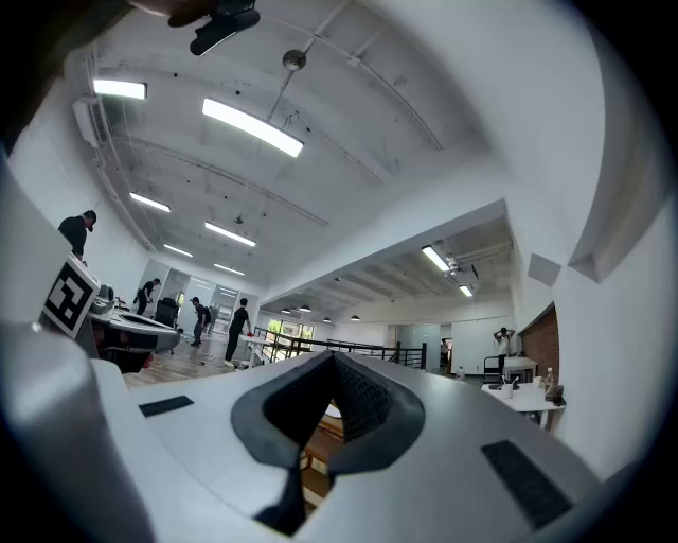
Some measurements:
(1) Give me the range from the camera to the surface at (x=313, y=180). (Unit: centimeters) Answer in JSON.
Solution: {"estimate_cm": 246.4}
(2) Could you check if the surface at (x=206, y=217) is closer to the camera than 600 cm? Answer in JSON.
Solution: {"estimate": true}
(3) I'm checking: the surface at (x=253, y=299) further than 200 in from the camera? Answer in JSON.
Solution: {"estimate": true}
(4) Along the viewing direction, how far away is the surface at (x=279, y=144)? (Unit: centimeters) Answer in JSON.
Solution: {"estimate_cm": 138.8}
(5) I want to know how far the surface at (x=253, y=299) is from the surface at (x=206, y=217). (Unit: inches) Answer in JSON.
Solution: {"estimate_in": 149.1}
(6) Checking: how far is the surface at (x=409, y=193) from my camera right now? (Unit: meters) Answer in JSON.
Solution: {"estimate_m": 1.657}
